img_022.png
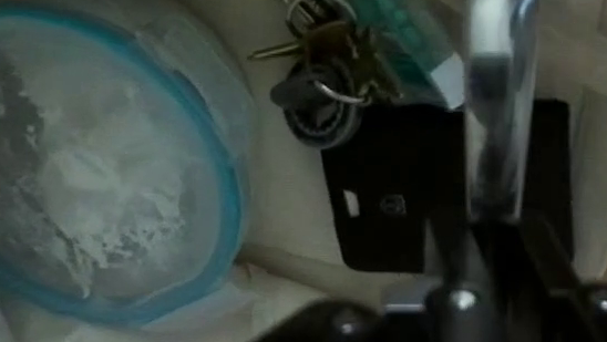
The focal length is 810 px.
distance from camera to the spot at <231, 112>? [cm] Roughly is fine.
around 34 centimeters

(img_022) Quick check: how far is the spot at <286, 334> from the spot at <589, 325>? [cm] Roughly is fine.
around 4 centimeters

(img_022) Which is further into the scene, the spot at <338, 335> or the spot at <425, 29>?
the spot at <425, 29>

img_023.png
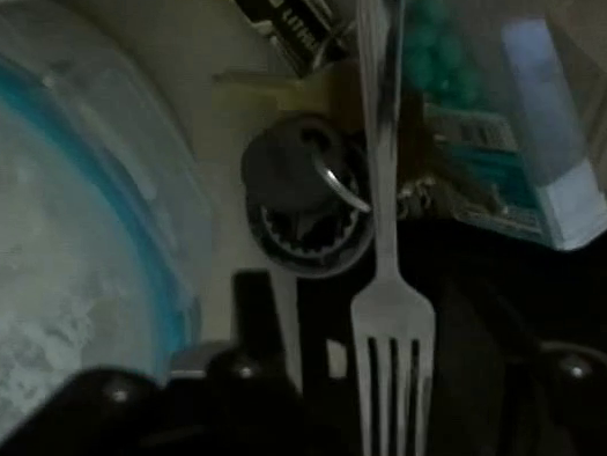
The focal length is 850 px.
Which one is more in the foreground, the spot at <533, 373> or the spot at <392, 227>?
the spot at <533, 373>

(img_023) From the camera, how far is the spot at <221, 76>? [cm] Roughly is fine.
around 25 centimeters

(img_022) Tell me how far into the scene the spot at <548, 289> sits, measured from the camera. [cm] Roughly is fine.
around 13 centimeters

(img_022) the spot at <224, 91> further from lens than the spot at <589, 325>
yes

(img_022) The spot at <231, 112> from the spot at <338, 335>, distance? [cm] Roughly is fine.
around 23 centimeters

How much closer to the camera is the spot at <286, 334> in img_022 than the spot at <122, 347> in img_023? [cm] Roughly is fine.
10 centimeters

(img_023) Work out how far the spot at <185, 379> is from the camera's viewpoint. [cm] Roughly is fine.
around 13 centimeters

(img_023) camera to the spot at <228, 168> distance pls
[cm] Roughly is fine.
around 26 centimeters

